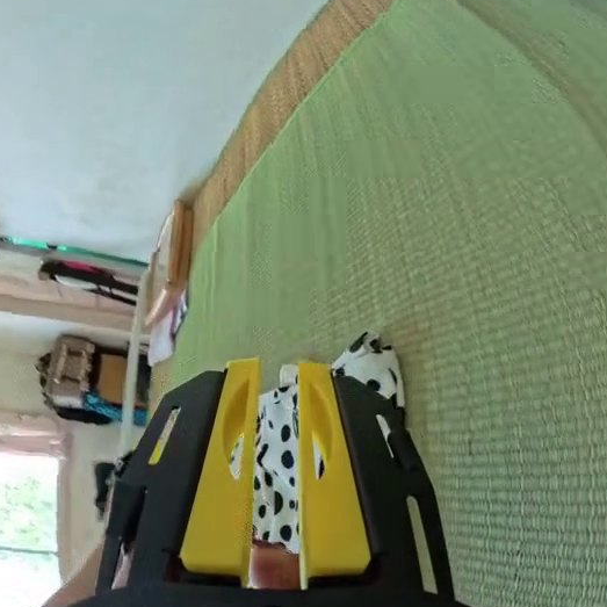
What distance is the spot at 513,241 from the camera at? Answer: ~0.21 meters.
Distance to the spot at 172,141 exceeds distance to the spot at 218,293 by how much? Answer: ~0.18 meters.
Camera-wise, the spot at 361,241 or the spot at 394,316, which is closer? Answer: The spot at 394,316.
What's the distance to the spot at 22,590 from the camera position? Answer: ~1.67 meters.
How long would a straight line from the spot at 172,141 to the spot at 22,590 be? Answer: ~4.32 meters.
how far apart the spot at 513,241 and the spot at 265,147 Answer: ~0.58 meters.
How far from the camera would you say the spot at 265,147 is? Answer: ~0.66 meters.
